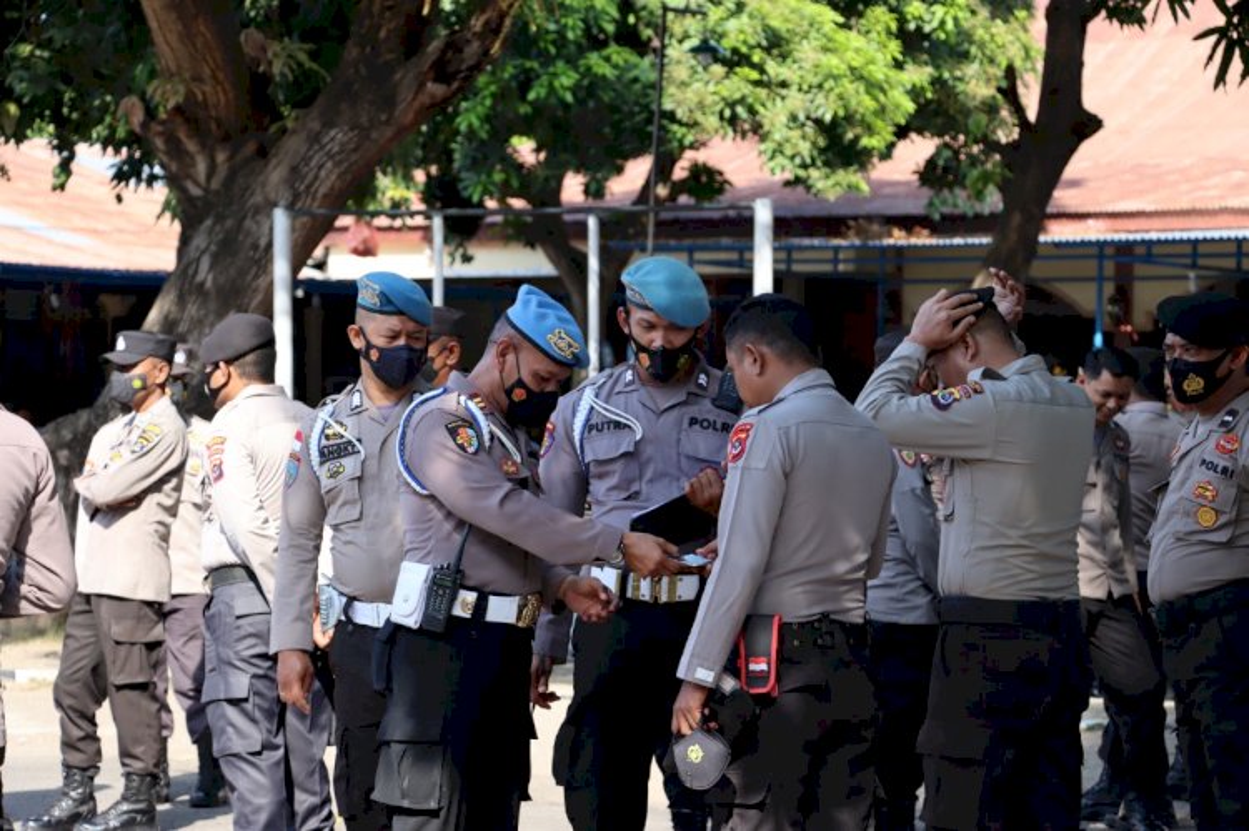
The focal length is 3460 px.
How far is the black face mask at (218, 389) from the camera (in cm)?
1290.3
